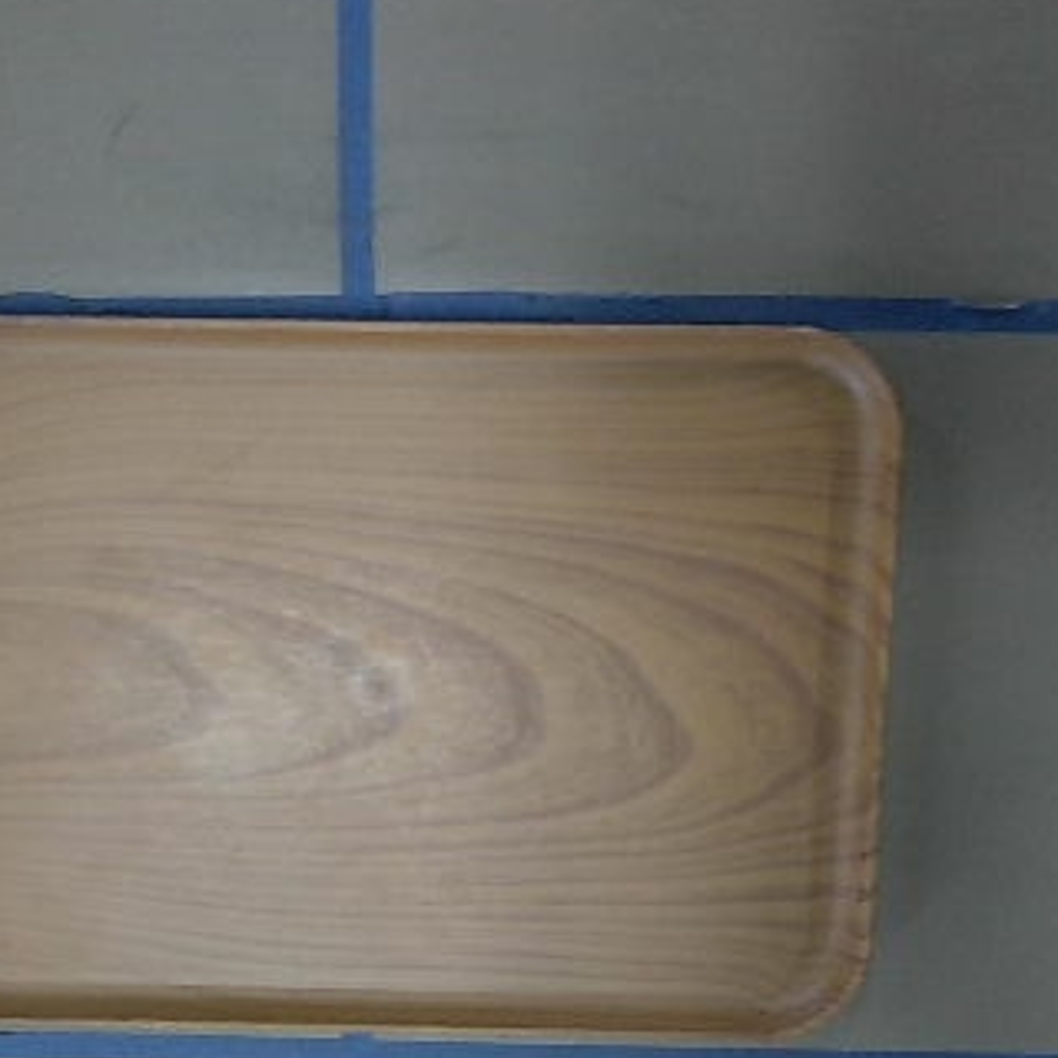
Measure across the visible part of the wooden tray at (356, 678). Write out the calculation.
Real size ≈ 22.4 cm
Edges: (377, 1022), (386, 325)
Size in the image = √((386 - 377)² + (1022 - 325)²) = 697 px
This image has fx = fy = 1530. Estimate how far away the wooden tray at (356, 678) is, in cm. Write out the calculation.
Distance from the camera = focal length × real size / size in the image = 1530 × 22.4 / 697 = 49.2 cm
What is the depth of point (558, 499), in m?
0.469
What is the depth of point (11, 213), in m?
0.459
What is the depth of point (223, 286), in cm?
46.1
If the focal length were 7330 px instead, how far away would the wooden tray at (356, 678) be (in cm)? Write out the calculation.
Distance from the camera = focal length × real size / size in the image = 7330 × 22.4 / 697 = 235.6 cm
